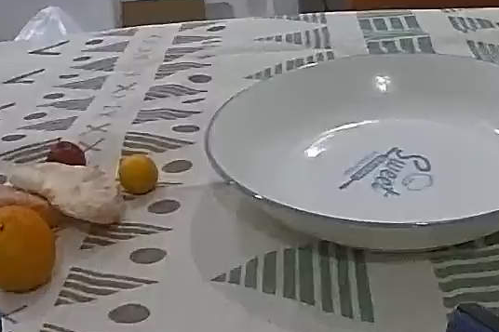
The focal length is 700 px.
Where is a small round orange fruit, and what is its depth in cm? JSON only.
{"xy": [16, 241], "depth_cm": 33.3}
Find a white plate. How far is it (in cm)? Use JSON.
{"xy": [394, 152], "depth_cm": 41.5}
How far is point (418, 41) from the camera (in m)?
0.584
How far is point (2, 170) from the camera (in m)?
0.472
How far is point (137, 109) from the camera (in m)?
0.528
